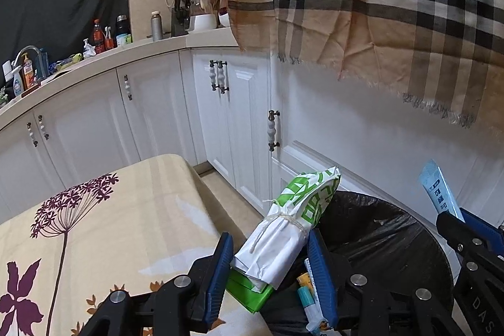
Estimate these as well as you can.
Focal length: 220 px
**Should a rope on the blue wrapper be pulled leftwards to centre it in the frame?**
yes

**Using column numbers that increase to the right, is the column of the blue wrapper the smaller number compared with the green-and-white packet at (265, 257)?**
no

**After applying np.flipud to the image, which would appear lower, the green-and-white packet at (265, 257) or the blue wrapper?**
the blue wrapper

